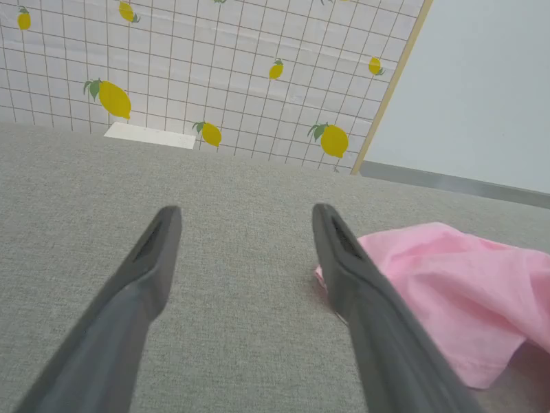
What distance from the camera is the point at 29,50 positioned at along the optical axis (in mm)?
693

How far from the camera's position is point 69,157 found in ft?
0.993

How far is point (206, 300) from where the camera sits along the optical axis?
8.39 inches

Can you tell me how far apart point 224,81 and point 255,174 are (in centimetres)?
51.7

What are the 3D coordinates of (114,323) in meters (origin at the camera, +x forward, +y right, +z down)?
(0.066, -0.033, 0.024)

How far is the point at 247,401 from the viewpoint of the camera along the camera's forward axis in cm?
17.4

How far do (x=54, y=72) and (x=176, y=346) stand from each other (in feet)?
2.710

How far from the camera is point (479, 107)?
3.694 ft

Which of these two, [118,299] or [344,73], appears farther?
[344,73]

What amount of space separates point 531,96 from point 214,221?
4.136ft

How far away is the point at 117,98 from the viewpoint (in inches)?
30.91

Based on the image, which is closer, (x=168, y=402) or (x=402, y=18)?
(x=168, y=402)

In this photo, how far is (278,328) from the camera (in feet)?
0.697

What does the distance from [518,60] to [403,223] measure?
1019mm

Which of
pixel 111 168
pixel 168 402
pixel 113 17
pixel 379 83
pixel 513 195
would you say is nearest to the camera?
pixel 168 402

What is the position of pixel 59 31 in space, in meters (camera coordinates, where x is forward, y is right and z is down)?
(0.679, -0.485, -0.396)

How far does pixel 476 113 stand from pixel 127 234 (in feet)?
3.980

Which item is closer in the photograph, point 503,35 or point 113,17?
point 113,17

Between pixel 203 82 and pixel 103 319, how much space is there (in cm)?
80.6

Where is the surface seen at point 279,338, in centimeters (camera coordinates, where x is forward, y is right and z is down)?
(20.7, 0.2, 7.9)

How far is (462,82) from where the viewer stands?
42.03 inches

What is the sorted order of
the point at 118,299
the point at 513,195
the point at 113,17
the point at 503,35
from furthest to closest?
the point at 513,195 → the point at 503,35 → the point at 113,17 → the point at 118,299

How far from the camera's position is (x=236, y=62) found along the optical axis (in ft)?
2.535
